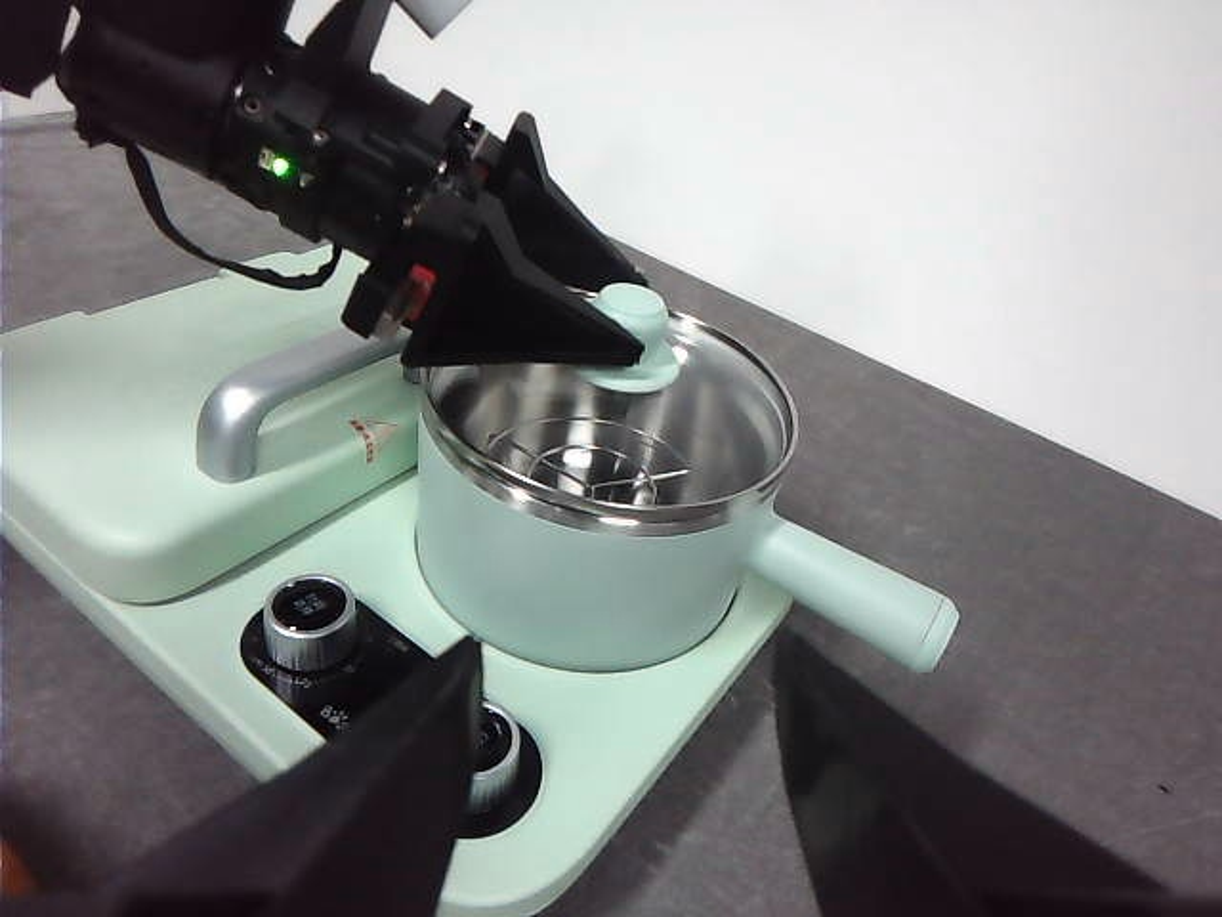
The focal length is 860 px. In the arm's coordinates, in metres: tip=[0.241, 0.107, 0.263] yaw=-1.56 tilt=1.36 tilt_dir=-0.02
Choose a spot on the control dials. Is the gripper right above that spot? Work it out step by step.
Control dials: at (308, 616)
Going straight down, the gripper lands: below the picture
Error right in the picture ≈ -0.098 m
Error up in the picture ≈ 0.156 m
Picture right, in the arm's axes = (cos(yaw), sin(yaw)) = (cos(-1.56), sin(-1.56)) = (0.011, -1.000)
Picture up, in the arm's axes = (-sin(yaw), cos(yaw)) = (1.000, 0.011)
Move = error right × picture right + error up × picture up = -0.098 × (0.011, -1.000) + 0.156 × (1.000, 0.011) = (0.155, 0.100) m
Target = tip + move = (0.241, 0.107) + (0.155, 0.100) = (0.396, 0.207) m
Length of the move = √(0.155² + 0.100²) = 0.184 m
Lined up (within 0.02 m)? 0.184 ≥ 0.02, so no
